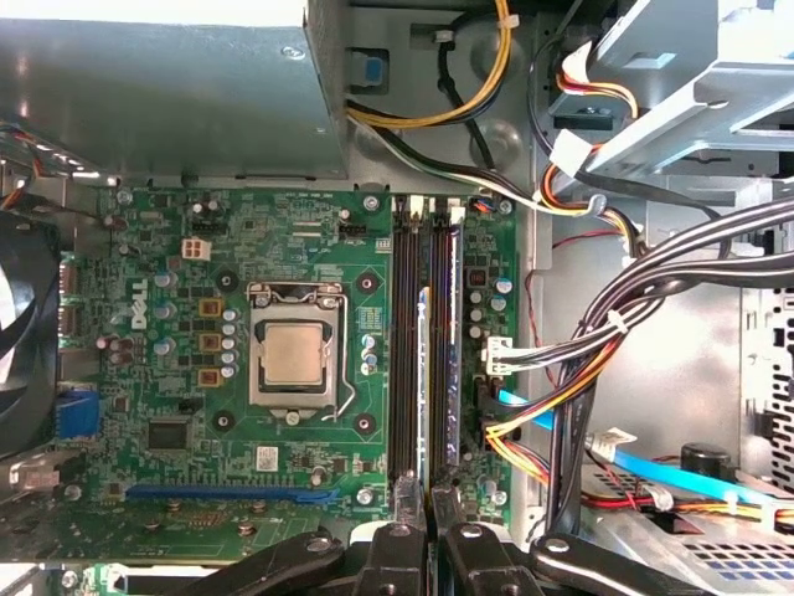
The physical width of the processor socket at column 295, row 317 comes out to 1.9 inches.
Lengthwise, the processor socket at column 295, row 317 comes in at around 2.7 inches.
